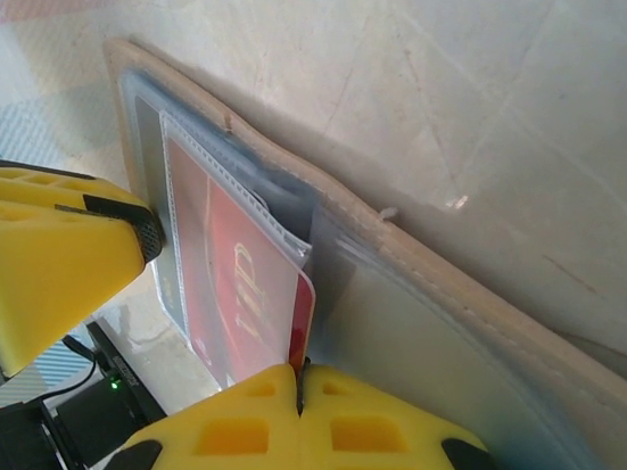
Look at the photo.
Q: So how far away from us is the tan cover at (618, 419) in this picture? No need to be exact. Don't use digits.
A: five centimetres
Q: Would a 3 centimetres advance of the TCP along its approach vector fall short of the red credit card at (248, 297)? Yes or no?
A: no
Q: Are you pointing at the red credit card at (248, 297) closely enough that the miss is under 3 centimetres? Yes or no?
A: yes
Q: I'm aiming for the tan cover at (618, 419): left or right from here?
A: right
